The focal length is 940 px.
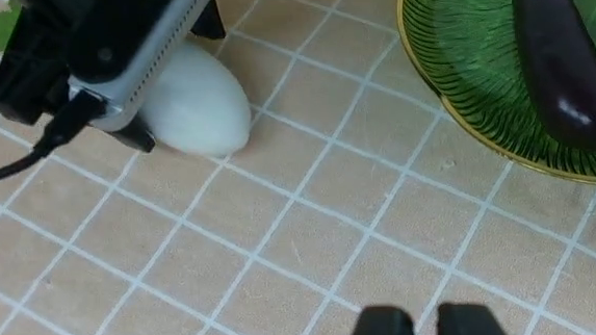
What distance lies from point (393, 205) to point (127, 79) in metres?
0.158

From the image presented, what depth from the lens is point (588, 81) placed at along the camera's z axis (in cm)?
46.2

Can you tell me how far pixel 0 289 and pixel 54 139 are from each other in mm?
126

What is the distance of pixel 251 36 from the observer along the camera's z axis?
57.5cm

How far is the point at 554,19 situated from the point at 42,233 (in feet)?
0.989

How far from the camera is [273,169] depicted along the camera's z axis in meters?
0.524

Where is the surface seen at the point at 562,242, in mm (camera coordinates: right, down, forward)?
(132, 38, 464)

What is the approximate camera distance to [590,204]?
0.472 metres

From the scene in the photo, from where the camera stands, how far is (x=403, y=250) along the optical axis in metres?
0.482

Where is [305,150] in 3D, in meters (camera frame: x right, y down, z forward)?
(0.004, -0.010, 0.525)

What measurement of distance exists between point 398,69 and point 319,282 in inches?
5.34

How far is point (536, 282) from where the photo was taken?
45.7 centimetres

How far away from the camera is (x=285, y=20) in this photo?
57.6 centimetres

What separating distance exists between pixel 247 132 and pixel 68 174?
0.355 feet

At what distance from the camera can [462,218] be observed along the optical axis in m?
0.483

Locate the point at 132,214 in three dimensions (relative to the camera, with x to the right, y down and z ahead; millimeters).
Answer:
(-90, 26, 530)

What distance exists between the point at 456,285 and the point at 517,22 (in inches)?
5.98

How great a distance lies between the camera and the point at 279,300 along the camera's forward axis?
484mm
